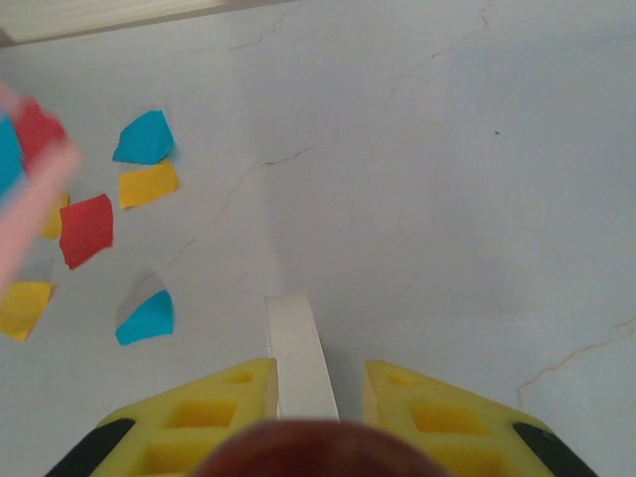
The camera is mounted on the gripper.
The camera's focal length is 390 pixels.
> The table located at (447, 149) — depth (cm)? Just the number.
32.2
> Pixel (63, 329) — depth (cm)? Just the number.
31.3
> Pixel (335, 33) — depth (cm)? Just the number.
41.1
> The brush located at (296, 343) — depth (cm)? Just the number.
16.4
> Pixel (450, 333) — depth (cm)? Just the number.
25.8
